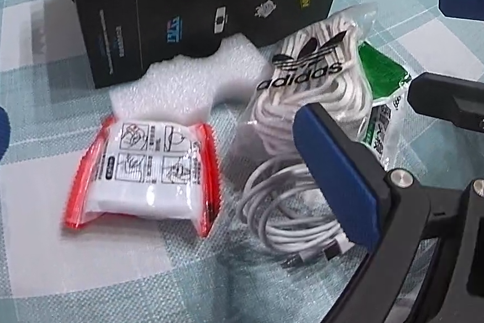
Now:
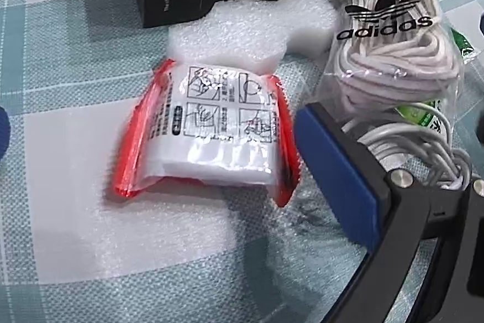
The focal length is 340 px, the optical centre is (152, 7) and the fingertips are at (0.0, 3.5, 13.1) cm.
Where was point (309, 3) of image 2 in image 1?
[239, 55]
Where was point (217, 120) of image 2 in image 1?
[143, 166]
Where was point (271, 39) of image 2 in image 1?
[198, 93]
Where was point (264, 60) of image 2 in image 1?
[190, 113]
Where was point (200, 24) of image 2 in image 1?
[136, 84]
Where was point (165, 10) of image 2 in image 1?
[110, 74]
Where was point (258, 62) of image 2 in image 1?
[184, 115]
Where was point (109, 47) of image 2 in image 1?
[66, 107]
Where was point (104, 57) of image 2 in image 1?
[62, 115]
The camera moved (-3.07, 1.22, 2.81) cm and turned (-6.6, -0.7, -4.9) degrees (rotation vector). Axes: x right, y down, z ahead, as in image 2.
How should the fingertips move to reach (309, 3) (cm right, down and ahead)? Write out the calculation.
Match in image 1: (239, 55)
Lens distortion: too large to triangulate
Depth ≈ 16.6 cm
Right of the camera ≈ 8.3 cm
Down from the camera ≈ -0.2 cm
Offset = (right, down, depth) − fingertips = (8.3, -0.2, 16.6) − (0.0, 3.5, 13.1) = (8.3, -3.7, 3.5) cm
Between the fingers? no
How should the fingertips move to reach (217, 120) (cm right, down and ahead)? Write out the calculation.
Match in image 1: (143, 166)
Lens distortion: noticeable, but triangulation still works here
Without the rotation = (143, 166) rotated by (6.6, 0.7, 4.9) degrees = (136, 119)
Disparity in x = 136 − 217 = -81 px
Pixels from centre = 136 − 152 = -16 px
Depth = (focal length × move right − pixels from centre × move ahead) / disparity = (340 × (-3.07) − (-16) × 2.81) / (-81) = (-1043.8 − (-44.96)) / (-81) = -998.84 / (-81) = 12.3 cm
Right of the camera ≈ 2.5 cm
Down from the camera ≈ 4.3 cm
Offset = (right, down, depth) − fingertips = (2.5, 4.3, 12.3) − (0.0, 3.5, 13.1) = (2.5, 0.8, -0.8) cm
Between the fingers? maybe
